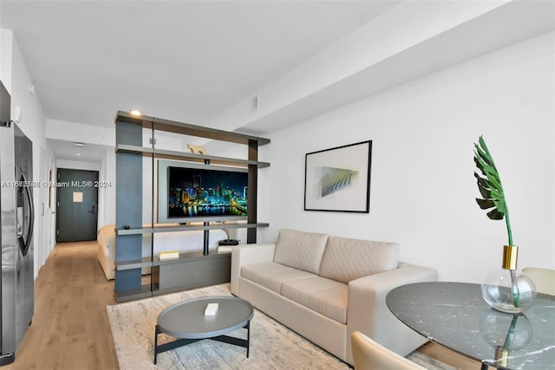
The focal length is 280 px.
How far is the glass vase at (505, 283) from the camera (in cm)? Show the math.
Opposite edges: (508, 245), (508, 313)
Physical size ~ 31.6 cm
Apparent size = 313 - 245 = 68 px
Depth = focal length * physical size / apparent size = 280 * 31.6 / 68 = 130.1 cm
